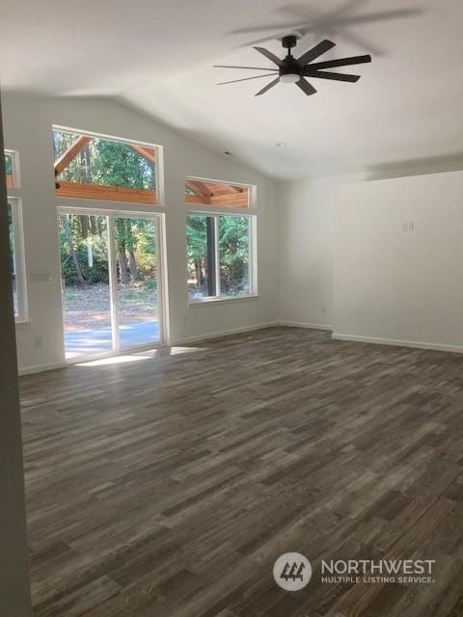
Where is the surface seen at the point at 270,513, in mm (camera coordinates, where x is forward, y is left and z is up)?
(2543, -209, -1094)

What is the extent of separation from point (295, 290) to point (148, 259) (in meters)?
3.15

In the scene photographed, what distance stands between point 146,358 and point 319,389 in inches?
107

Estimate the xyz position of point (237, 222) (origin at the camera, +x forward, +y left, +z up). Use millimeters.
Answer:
(8711, -115, 1579)

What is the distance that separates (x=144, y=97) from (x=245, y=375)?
3.88m

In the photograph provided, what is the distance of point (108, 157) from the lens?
6.64 m

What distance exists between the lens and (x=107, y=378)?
5512 millimetres

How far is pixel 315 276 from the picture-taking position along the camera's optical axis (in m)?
8.77

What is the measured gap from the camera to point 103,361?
6.45 meters

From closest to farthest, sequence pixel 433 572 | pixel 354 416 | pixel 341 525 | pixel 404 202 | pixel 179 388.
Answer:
pixel 433 572 < pixel 341 525 < pixel 354 416 < pixel 179 388 < pixel 404 202

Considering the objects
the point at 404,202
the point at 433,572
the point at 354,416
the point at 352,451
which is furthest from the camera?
the point at 404,202

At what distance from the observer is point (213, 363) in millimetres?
6133

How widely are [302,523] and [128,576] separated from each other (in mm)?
898

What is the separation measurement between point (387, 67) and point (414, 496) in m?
4.24

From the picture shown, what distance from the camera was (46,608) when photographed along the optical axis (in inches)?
73.7

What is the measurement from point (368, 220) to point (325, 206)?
1.45m

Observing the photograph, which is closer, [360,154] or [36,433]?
[36,433]

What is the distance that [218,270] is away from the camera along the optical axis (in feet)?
27.6

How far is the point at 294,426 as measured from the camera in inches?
150

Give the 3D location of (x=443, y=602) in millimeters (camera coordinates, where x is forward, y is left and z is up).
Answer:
(1865, -829, -1150)

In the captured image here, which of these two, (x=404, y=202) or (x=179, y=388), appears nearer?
(x=179, y=388)

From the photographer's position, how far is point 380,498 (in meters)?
2.66

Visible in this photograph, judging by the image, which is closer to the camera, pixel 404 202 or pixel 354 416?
pixel 354 416
